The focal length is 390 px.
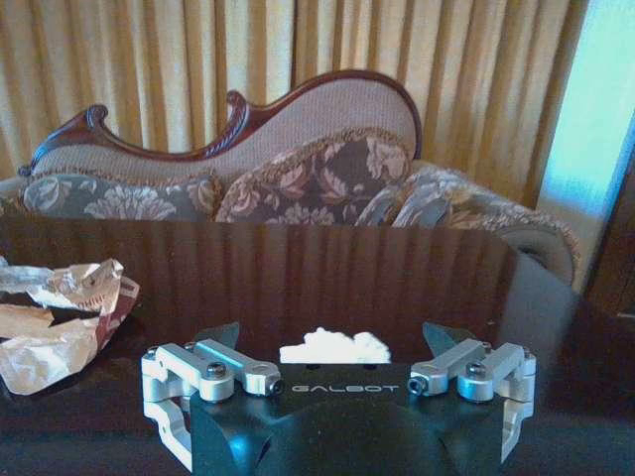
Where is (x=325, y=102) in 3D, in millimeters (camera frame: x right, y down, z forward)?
(51, -568, 1599)

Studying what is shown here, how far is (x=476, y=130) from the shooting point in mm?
2247

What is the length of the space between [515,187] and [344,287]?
2366 mm

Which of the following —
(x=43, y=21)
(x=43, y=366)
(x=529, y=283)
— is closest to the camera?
(x=43, y=366)

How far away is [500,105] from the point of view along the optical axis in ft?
7.328

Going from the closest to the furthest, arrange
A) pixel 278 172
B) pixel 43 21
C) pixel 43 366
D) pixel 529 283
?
pixel 43 366, pixel 529 283, pixel 278 172, pixel 43 21

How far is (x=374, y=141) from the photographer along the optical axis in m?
1.435

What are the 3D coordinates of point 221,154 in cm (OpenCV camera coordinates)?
(-39.2, -36.9, 166.2)

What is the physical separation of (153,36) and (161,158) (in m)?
0.779

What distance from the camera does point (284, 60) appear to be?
1996mm

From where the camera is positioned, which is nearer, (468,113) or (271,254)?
(271,254)

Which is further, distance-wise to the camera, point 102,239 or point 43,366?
point 102,239

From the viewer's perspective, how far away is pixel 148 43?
1.964m

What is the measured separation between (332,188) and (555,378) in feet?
3.955

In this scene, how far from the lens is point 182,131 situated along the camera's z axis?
212.2 centimetres

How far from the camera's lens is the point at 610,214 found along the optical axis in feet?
5.030

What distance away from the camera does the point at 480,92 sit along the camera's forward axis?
2.186 meters

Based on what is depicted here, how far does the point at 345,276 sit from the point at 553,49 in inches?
94.18

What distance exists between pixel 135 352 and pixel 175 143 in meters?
2.066

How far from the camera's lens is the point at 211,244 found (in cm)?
49.1

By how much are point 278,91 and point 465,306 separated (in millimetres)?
1906

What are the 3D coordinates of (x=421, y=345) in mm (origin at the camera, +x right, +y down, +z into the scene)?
(89, 87, 319)

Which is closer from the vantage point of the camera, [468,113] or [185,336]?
[185,336]
